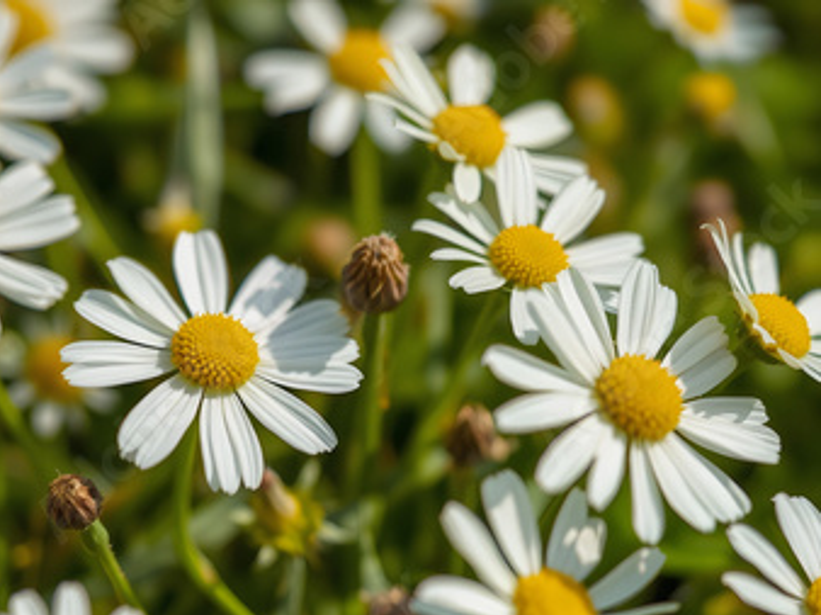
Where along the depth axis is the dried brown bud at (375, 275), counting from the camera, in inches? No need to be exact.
Maybe 6 in.

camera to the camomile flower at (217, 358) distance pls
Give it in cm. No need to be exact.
15 cm.

